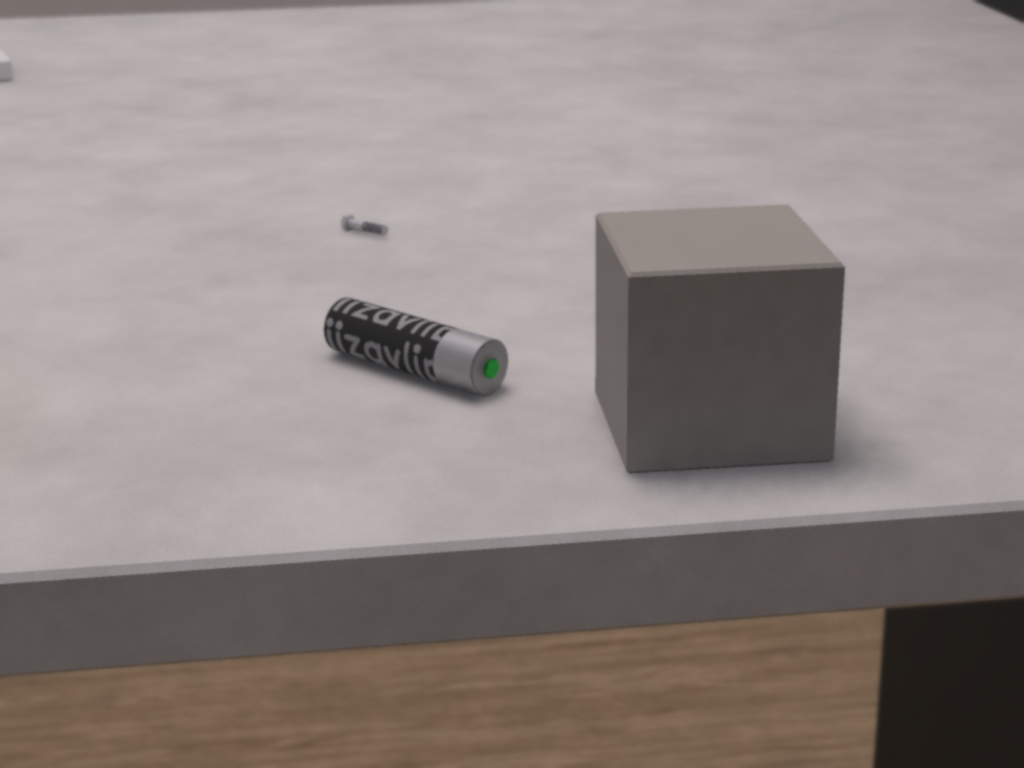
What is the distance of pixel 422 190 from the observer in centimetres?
76.2

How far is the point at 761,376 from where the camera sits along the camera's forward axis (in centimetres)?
47.7

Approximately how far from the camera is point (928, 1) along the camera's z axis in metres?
1.188

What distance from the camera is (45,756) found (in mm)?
2027

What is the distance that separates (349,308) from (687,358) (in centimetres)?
13.8

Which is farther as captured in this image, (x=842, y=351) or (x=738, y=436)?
(x=842, y=351)

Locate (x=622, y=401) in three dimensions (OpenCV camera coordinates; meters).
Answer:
(0.031, 0.005, 0.484)

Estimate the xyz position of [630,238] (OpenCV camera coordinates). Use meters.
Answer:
(0.034, -0.041, 0.492)

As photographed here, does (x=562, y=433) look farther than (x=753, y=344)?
Yes

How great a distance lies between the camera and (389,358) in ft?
1.815

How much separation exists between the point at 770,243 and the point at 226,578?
17.6 cm

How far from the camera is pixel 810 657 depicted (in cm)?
220.6

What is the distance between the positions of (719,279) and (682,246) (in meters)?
0.022

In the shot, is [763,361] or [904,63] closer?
[763,361]

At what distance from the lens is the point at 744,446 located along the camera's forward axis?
485 mm

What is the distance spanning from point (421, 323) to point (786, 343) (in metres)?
0.128

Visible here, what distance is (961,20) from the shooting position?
112.0 cm

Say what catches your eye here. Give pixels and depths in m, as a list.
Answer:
- battery (417, 346): 0.544 m
